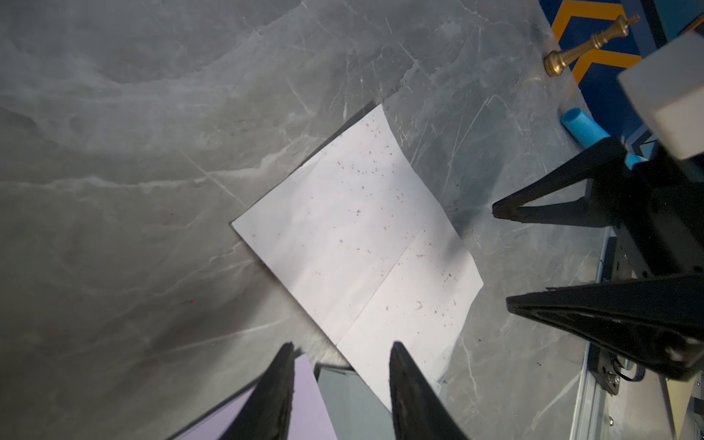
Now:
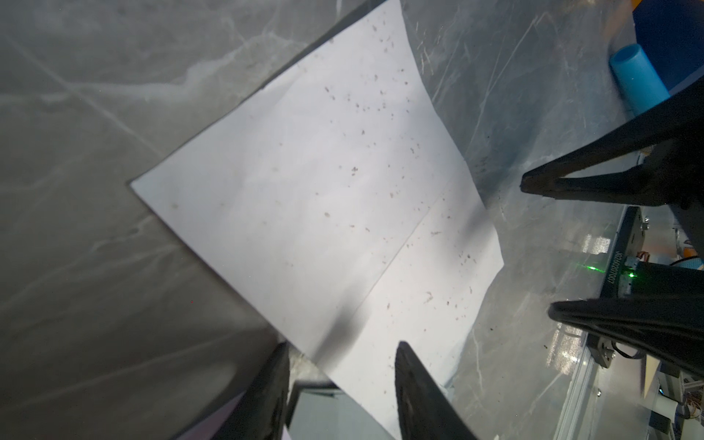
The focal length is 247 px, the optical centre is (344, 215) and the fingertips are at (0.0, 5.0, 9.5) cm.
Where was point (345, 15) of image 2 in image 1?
[349, 119]
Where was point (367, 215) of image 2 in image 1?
[368, 241]
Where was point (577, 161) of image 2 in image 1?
[528, 194]
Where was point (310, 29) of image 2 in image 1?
[328, 130]
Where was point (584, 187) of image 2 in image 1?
[542, 213]
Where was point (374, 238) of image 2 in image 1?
[374, 257]
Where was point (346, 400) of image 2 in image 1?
[355, 380]
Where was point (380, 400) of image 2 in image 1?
[384, 386]
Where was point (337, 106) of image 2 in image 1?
[346, 172]
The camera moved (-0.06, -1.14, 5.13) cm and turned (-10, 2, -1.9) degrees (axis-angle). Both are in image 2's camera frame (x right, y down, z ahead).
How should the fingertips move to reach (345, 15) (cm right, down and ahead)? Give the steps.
Same point in image 1: (349, 119)
Lens distortion: small
With the camera's turn undone = (349, 119) rotated by (10, -2, 1.9) degrees = (345, 65)
Parallax in y = 65 − 15 = 50 px
Pixels from centre = 65 − 215 = -150 px
Depth = (focal length × move down − pixels from centre × move ahead) / parallax = (247 × (-1.14) − (-150) × 5.13) / 50 = (-281.58 − (-769.5)) / 50 = 487.92 / 50 = 9.8 cm
Right of the camera ≈ 0.1 cm
Down from the camera ≈ -7.4 cm
Offset = (right, down, depth) − fingertips = (0.1, -7.4, 9.8) − (0.0, 5.0, 9.5) = (0.1, -12.4, 0.3) cm
Between the fingers? no
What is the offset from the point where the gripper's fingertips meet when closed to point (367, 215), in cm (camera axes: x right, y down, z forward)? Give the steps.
Same point in image 1: (368, 241)
Lens distortion: small, but non-square pixels can throw off triangulation
Depth by eye ≈ 11.2 cm
Right of the camera = (x − centre x) × depth / focal length = (367 − 344) × 11.2 / 247 = 1.0 cm
Down from the camera = (y − centre y) × depth / focal length = (215 − 215) × 11.2 / 247 = 0.0 cm
Offset = (right, down, depth) − fingertips = (1.0, 0.0, 11.2) − (0.0, 5.0, 9.5) = (1.0, -5.0, 1.7) cm
Between the fingers? no
